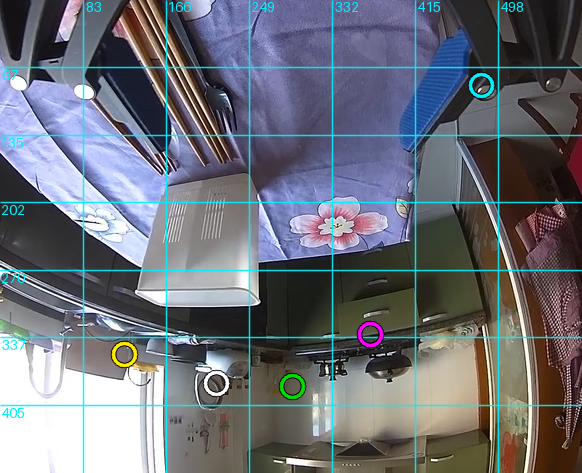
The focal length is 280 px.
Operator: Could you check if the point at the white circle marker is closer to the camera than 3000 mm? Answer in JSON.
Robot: {"estimate": true}
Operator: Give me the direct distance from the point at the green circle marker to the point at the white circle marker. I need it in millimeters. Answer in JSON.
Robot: {"estimate_mm": 860}
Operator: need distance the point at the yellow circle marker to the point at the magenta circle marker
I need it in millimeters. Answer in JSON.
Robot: {"estimate_mm": 1397}
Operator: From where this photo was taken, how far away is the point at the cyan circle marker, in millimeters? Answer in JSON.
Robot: {"estimate_mm": 59}
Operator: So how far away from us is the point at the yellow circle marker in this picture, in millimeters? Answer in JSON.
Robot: {"estimate_mm": 1187}
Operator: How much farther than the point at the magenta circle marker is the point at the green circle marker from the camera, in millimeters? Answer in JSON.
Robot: {"estimate_mm": 690}
